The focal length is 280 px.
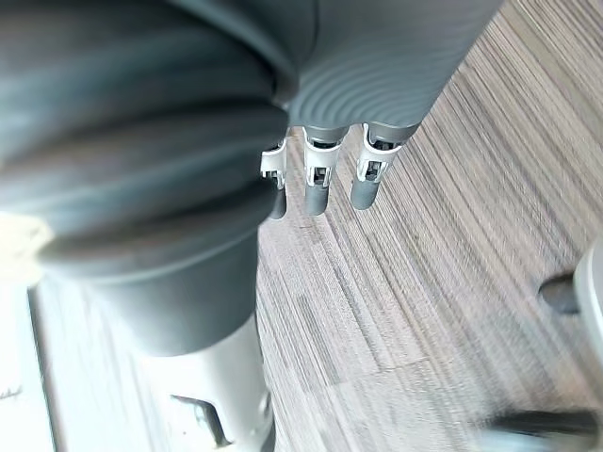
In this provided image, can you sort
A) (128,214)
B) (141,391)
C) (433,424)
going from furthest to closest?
(141,391) → (433,424) → (128,214)

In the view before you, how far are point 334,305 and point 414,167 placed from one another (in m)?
0.359

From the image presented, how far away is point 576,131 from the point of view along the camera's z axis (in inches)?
18.36

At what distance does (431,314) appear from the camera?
57.7 cm

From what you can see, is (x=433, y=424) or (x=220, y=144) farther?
(x=433, y=424)

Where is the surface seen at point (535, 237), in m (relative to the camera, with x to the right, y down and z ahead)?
(0.414, 0.001, 0.494)

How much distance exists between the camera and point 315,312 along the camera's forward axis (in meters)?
0.719

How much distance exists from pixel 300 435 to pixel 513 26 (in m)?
0.999

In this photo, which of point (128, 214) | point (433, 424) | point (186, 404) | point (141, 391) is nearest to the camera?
point (128, 214)

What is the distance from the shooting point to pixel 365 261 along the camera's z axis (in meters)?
0.650

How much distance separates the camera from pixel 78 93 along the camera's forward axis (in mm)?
38

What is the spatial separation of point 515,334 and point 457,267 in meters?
0.145

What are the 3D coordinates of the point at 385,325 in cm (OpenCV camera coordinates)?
(19.8, 19.3, 62.6)

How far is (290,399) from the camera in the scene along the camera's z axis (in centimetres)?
75.8

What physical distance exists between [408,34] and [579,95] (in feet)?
2.064

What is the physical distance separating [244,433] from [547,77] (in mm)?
686

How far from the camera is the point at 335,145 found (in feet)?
0.488

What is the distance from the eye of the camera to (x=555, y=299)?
0.478m

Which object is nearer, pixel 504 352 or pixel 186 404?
pixel 186 404

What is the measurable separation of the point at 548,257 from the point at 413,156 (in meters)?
0.295

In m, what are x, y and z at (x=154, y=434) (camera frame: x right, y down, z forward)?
(-0.541, 0.758, 1.095)

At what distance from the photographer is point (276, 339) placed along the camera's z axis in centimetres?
78.2

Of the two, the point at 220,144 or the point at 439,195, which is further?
the point at 439,195
